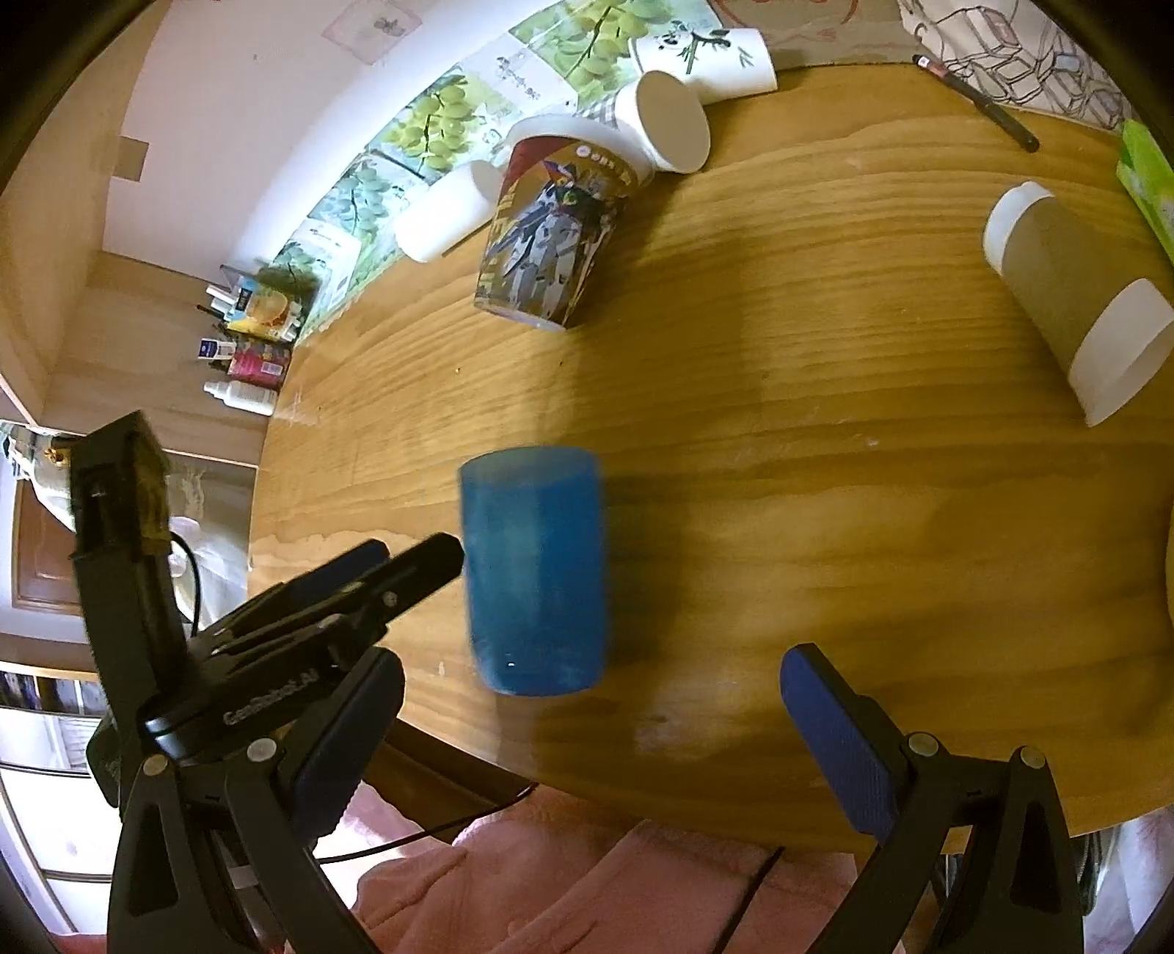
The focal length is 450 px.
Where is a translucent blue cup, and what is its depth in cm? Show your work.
Pixel: (532, 505)
Endpoints: (528, 446), (544, 695)
Apparent size = sqrt((544 - 528)^2 + (695 - 446)^2) = 250 px
True size: about 10.5 cm
Depth = focal length * true size / apparent size = 450 * 10.5 / 250 = 18.9 cm
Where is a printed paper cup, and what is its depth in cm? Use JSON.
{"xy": [572, 173], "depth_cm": 18.1}
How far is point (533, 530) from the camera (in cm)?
17.9
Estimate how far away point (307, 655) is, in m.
0.101
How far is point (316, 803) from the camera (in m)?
0.060
